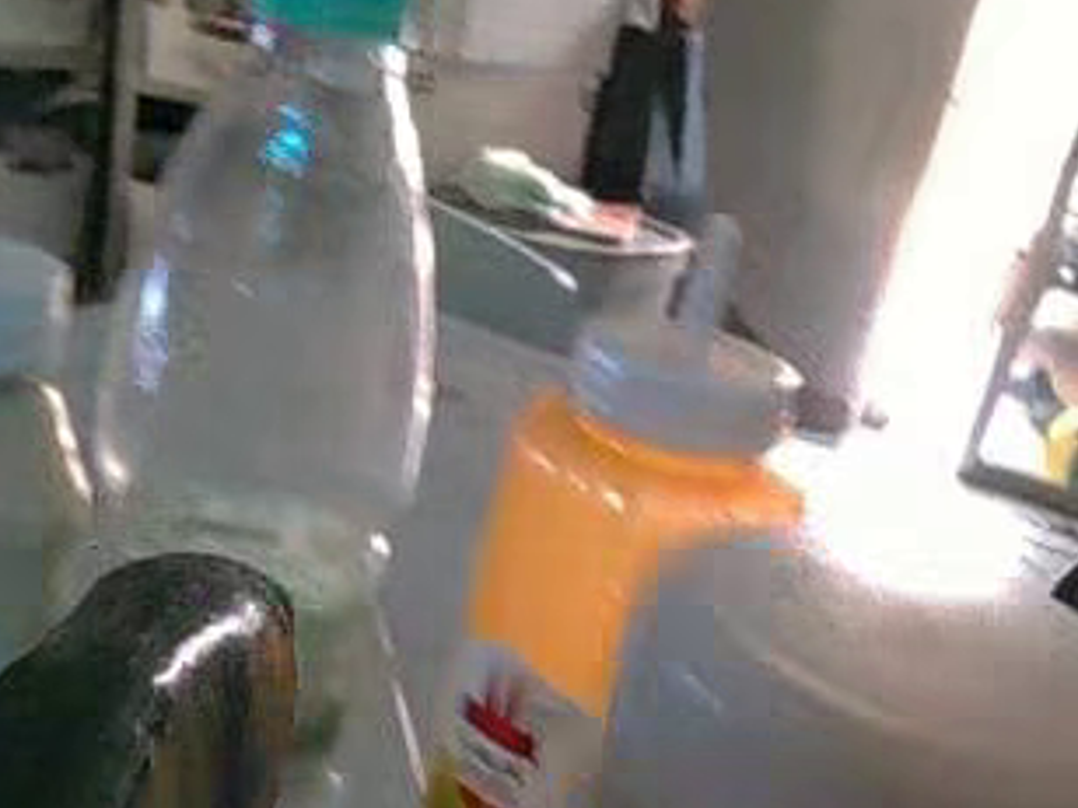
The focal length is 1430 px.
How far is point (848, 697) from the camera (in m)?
0.067
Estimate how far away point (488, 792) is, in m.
0.238
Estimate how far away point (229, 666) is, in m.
0.085
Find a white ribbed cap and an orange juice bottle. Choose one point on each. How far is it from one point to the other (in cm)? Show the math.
White ribbed cap: pixel (705, 393), depth ≈ 21.6 cm
Orange juice bottle: pixel (628, 463), depth ≈ 22.0 cm
Offset across the image ≈ 1.5 cm
Depth offset = 22.0 - 21.6 = 0.4 cm
Total distance = √(offset across the image² + depth offset²) = √(1.5² + 0.4²) = 1.6 cm
